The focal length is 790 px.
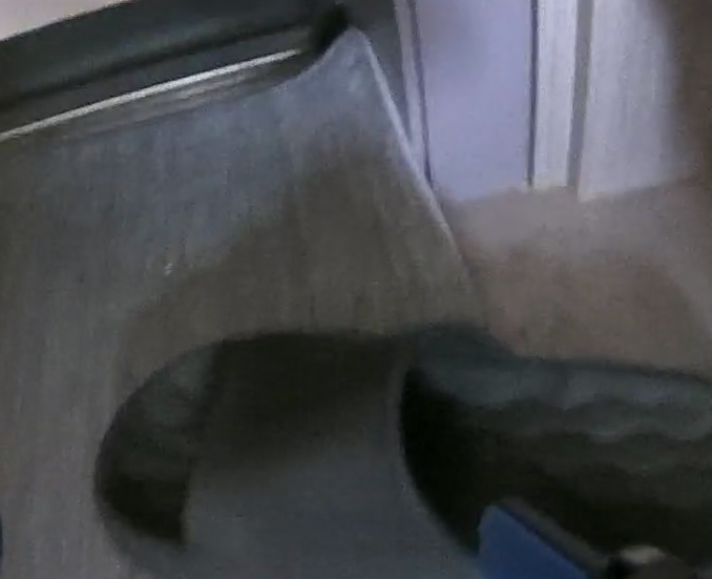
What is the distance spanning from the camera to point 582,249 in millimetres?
359

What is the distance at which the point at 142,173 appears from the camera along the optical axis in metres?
0.425

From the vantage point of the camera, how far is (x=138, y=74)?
489mm

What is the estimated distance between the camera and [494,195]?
15.40 inches

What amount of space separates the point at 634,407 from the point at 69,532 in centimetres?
22.4

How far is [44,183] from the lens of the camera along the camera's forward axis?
0.434 metres

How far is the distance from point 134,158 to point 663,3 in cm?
29.8

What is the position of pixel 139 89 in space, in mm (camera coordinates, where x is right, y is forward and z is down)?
(-135, 478, -128)

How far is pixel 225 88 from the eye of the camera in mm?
463

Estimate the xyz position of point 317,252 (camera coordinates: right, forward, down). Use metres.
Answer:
(-0.018, 0.368, -0.017)

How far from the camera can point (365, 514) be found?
0.833 ft

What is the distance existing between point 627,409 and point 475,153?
17.7 centimetres

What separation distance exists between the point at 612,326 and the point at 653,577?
25.2cm

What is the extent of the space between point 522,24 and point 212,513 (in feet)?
0.861

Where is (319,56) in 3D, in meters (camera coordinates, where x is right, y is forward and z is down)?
(-0.019, 0.458, -0.139)

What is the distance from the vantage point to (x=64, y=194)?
424 millimetres

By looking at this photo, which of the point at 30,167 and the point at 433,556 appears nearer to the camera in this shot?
the point at 433,556

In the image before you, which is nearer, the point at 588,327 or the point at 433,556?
the point at 433,556

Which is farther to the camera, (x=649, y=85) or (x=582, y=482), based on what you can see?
(x=649, y=85)

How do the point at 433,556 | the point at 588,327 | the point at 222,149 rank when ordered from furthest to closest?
1. the point at 222,149
2. the point at 588,327
3. the point at 433,556

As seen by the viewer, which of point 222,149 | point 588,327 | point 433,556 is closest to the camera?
point 433,556

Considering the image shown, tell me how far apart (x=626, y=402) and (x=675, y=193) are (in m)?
0.149

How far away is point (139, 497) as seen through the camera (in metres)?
0.269
